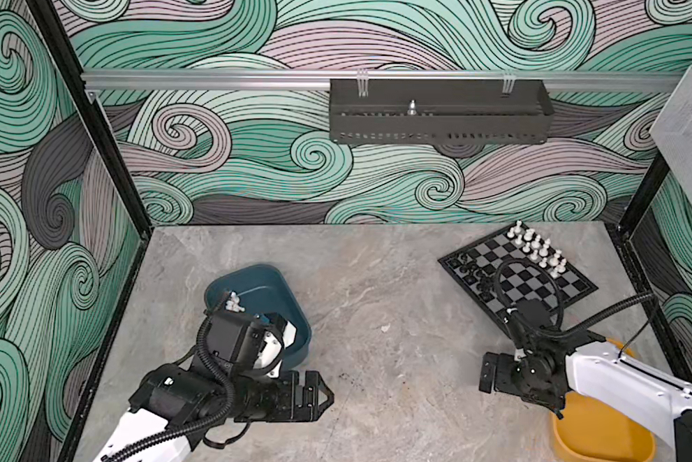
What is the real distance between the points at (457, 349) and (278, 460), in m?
0.409
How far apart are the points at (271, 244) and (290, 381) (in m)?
0.606
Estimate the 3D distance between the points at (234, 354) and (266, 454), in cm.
37.5
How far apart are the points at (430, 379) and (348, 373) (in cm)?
15.8
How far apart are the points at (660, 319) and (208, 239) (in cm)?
106.1
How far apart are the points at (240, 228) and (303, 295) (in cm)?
26.5
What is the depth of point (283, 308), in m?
1.080
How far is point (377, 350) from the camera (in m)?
1.025
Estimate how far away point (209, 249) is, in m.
1.210
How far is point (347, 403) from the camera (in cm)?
94.8
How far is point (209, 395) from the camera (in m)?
0.525
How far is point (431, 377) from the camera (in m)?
0.974
